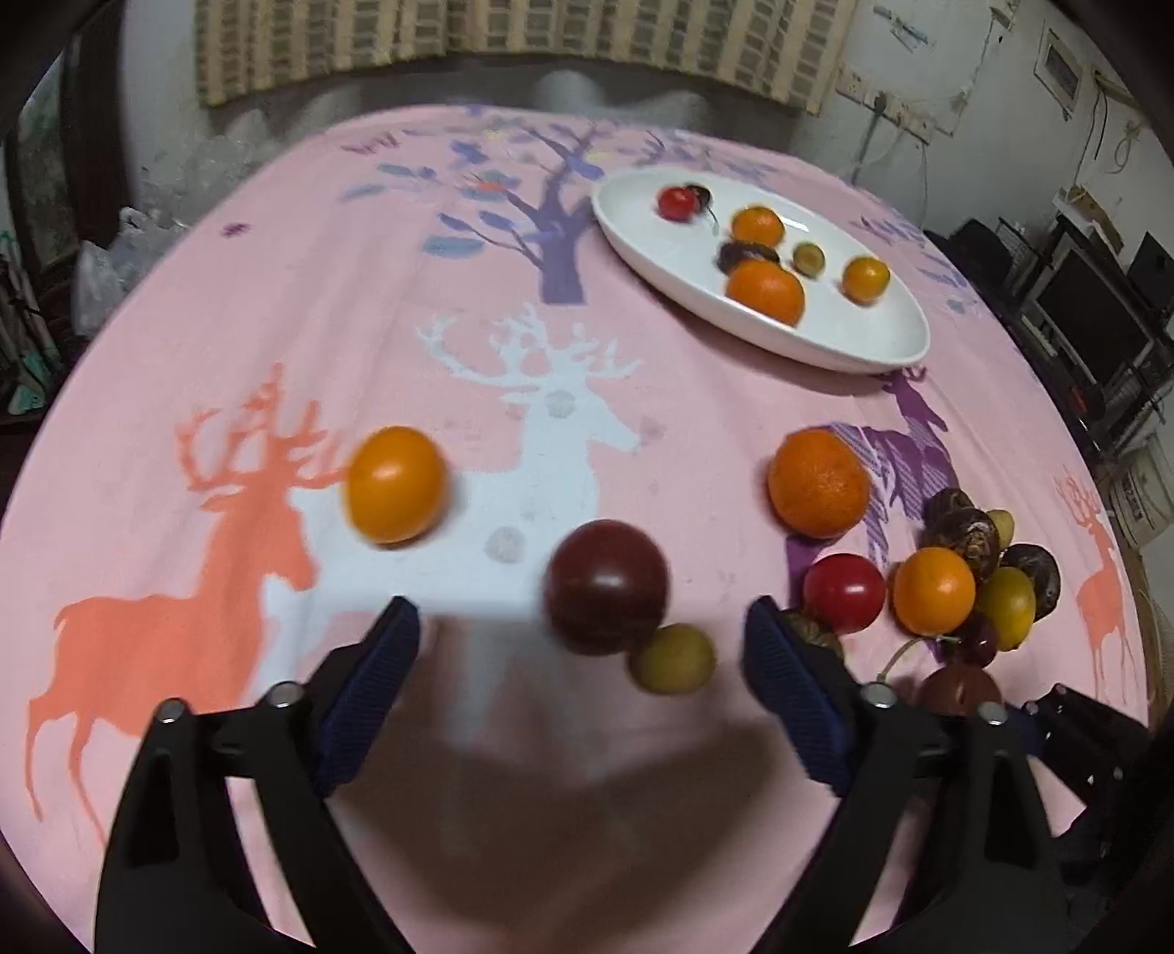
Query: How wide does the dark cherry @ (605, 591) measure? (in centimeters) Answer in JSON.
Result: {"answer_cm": 3.5}
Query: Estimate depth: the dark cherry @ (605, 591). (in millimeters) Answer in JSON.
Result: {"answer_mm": 115}
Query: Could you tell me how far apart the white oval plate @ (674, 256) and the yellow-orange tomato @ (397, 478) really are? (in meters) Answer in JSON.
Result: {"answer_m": 0.236}
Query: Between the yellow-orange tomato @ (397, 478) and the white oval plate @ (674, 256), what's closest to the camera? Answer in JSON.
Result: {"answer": "yellow-orange tomato"}
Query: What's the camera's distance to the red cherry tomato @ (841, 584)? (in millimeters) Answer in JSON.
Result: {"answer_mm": 134}
